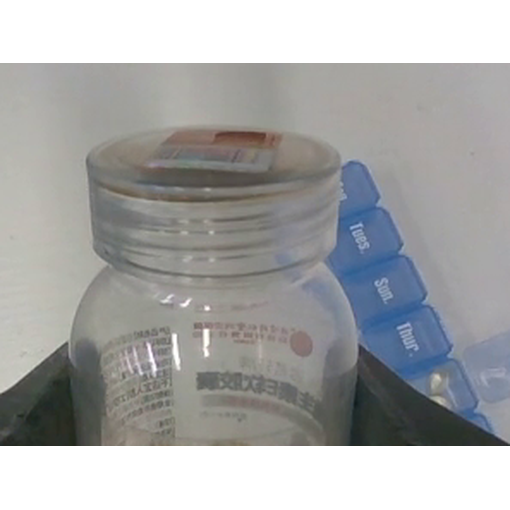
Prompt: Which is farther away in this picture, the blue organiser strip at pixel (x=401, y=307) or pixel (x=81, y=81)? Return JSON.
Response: {"result": "pixel (x=81, y=81)"}

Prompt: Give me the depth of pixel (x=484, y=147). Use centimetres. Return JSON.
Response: {"result_cm": 39.2}

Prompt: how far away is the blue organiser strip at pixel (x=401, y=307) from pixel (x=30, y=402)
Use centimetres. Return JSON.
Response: {"result_cm": 25.5}

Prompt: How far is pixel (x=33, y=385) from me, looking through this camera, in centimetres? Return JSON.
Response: {"result_cm": 11.0}

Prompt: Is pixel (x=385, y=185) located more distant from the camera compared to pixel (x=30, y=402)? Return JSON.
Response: {"result": true}

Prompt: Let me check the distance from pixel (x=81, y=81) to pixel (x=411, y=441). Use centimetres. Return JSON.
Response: {"result_cm": 36.5}

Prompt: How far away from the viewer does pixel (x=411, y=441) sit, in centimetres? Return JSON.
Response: {"result_cm": 8.9}

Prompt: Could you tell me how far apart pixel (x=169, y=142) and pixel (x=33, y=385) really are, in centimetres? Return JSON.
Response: {"result_cm": 4.6}

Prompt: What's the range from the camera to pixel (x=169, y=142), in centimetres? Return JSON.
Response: {"result_cm": 10.6}

